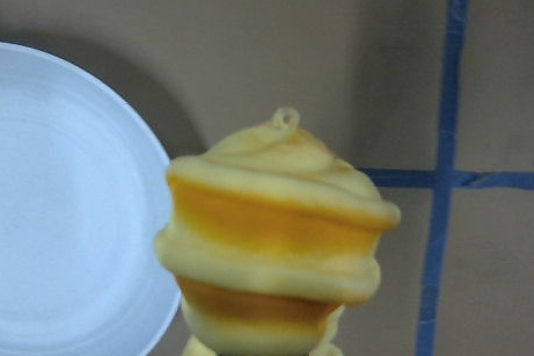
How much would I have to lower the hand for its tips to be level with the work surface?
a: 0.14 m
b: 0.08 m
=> a
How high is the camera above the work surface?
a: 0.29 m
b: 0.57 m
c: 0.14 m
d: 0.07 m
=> a
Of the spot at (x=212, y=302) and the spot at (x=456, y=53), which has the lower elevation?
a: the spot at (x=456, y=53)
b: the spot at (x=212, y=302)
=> a
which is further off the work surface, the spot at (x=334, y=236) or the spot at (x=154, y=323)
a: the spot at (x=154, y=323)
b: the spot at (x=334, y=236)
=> b
